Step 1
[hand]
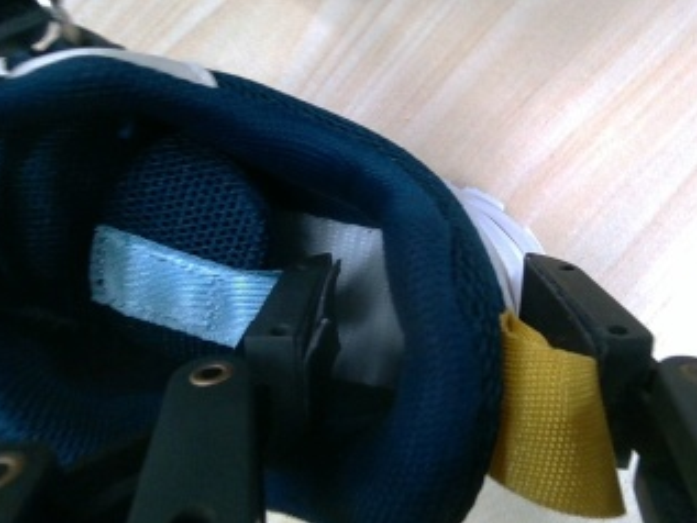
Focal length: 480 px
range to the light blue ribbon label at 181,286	10.1 centimetres
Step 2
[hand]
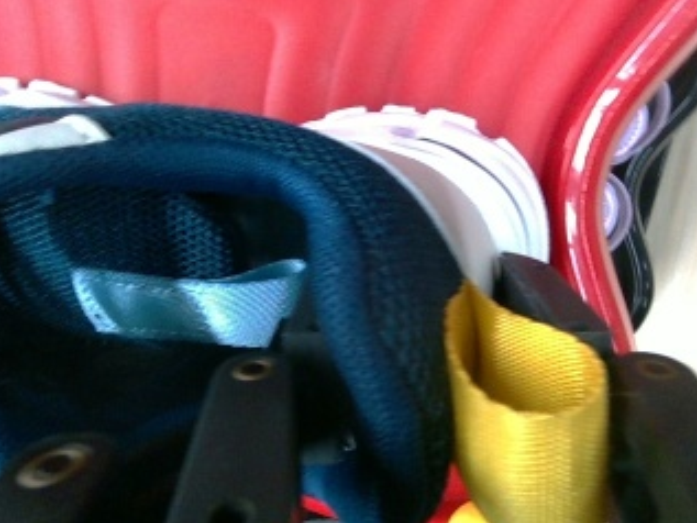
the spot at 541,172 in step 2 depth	15.2 centimetres
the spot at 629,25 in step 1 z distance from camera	15.1 centimetres
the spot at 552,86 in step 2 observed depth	14.5 centimetres
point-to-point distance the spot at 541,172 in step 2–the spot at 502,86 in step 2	3.0 centimetres
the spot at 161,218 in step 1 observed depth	10.0 centimetres
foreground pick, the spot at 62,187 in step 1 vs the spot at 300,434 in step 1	the spot at 300,434 in step 1
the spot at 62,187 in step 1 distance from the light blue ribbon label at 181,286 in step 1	4.4 centimetres
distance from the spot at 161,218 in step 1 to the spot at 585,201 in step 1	12.9 centimetres
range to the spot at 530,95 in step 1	15.4 centimetres
